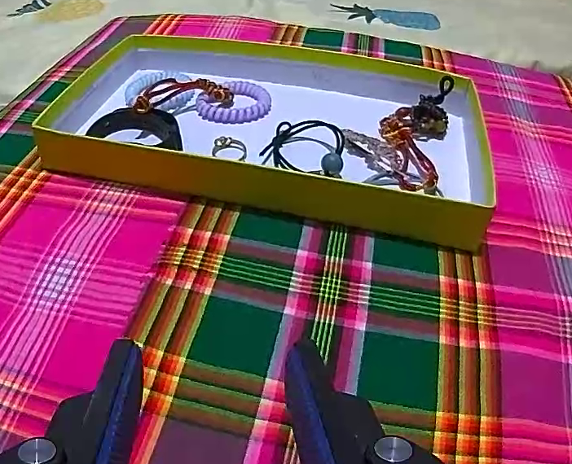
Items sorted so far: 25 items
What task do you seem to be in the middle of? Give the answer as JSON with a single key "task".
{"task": "picking up or sorting small accessories in an open box"}

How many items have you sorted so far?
I have sorted 25 items so far.

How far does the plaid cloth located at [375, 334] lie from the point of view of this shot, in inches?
9.0

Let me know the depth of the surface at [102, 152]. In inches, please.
11.0

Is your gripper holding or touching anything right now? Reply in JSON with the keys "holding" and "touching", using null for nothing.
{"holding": null, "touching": null}

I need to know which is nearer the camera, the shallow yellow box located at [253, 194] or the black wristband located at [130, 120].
shallow yellow box

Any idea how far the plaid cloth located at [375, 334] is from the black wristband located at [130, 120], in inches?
8.5

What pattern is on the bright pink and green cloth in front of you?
Plaid with multicoloured stripes

